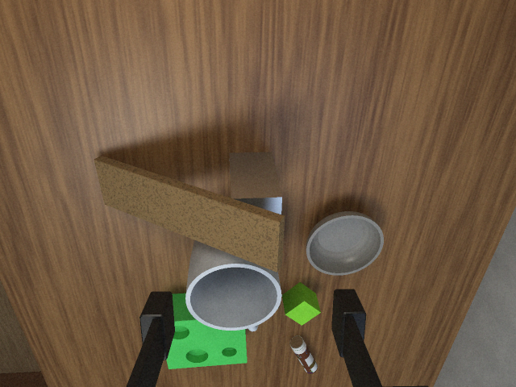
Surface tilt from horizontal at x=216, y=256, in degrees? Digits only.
90
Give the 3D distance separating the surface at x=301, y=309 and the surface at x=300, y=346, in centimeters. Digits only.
9.6
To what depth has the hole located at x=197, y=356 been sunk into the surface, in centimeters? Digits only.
1.1
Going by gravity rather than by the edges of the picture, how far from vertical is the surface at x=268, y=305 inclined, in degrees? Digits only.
1
